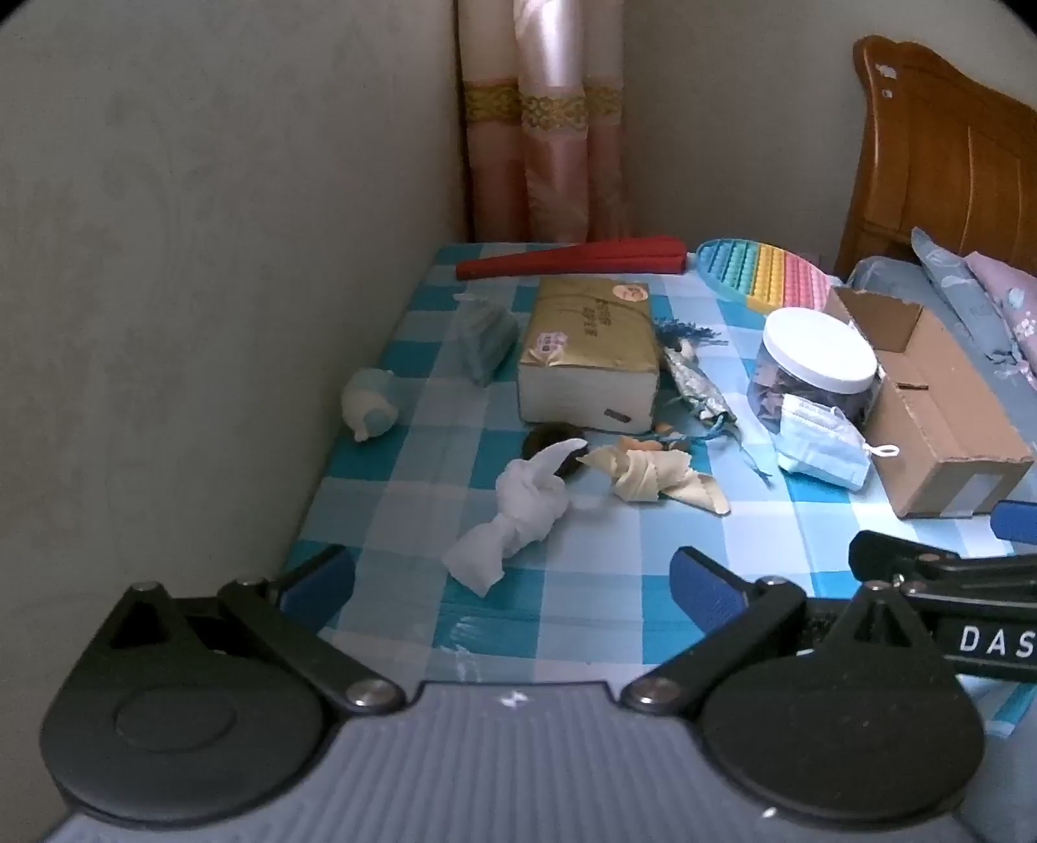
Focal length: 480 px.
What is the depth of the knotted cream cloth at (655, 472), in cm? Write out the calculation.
True size ≈ 3.1 cm
Opposite edges: (652, 500), (659, 451)
Size in pixels = √((659 − 652)² + (500 − 451)²) = 49 px
Depth = focal length × true size ÷ size in pixels = 480 × 3.1 ÷ 49 = 30.4 cm
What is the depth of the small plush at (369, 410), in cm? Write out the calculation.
True size ≈ 5.0 cm
Opposite edges: (367, 368), (371, 437)
Size in pixels = √((371 − 367)² + (437 − 368)²) = 69 px
Depth = focal length × true size ÷ size in pixels = 480 × 5.0 ÷ 69 = 34.8 cm
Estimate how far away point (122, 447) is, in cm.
14.6
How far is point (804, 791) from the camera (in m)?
0.034
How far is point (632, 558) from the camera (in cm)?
26.8
